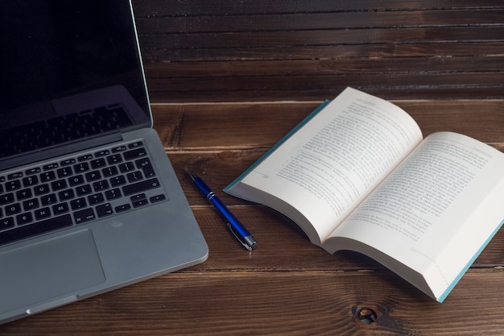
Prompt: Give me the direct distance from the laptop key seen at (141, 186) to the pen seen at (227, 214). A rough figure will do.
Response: That's roughly 10 cm.

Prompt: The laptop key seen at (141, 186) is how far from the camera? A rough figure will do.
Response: Its depth is about 96 cm.

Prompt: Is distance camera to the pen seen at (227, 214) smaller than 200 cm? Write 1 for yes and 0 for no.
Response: 1

